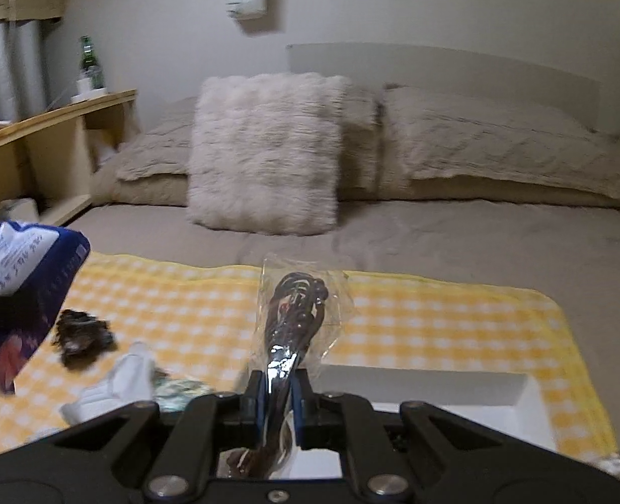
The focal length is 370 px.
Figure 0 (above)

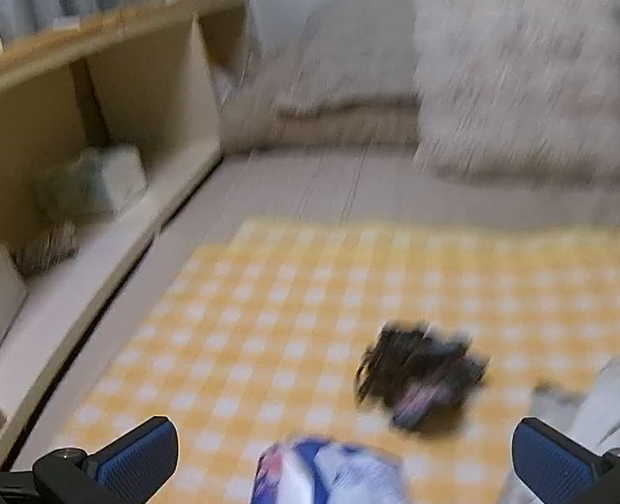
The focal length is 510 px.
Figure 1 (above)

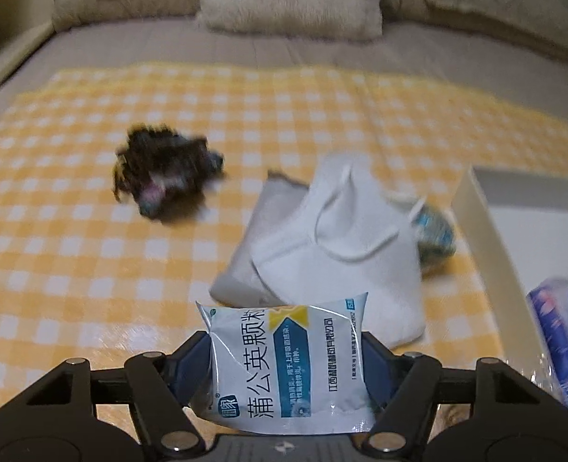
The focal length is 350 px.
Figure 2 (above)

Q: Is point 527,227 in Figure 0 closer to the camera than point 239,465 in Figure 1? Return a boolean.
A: false
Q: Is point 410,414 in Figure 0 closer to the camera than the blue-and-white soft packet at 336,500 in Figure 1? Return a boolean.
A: true
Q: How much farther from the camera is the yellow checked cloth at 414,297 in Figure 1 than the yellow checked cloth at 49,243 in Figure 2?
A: 245 mm
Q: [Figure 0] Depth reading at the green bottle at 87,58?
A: around 1042 mm
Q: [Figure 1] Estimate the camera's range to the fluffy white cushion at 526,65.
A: around 635 mm
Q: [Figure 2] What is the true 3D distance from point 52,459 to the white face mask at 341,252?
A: around 223 mm
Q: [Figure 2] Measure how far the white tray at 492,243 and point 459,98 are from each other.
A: around 323 mm
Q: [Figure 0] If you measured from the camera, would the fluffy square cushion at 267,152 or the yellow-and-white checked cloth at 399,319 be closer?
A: the yellow-and-white checked cloth
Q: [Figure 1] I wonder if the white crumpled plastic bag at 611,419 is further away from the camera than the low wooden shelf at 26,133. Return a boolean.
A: false
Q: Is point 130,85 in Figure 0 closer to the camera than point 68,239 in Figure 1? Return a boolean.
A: false
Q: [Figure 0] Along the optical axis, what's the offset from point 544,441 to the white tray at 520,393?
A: around 75 mm
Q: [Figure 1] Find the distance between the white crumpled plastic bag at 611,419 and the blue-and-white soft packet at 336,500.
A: around 188 mm
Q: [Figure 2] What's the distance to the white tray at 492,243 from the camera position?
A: around 252 mm
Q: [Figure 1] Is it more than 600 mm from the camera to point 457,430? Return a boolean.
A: false
